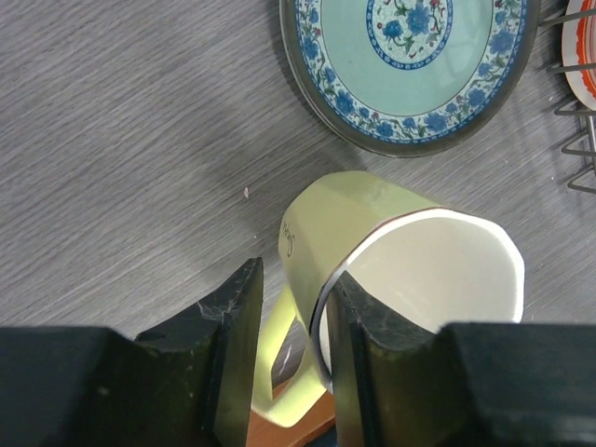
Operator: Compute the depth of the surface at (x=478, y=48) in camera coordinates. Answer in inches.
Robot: 8.5 inches
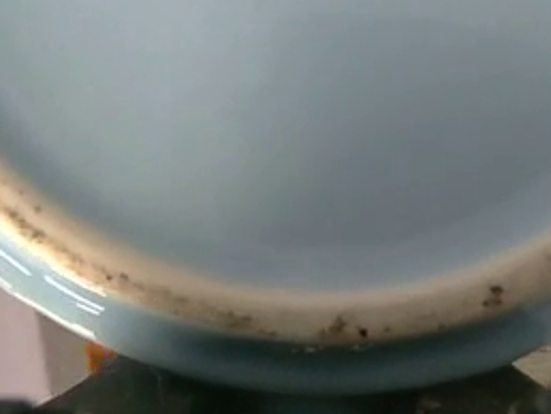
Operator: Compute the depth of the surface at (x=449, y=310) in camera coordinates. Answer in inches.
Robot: 2.9 inches
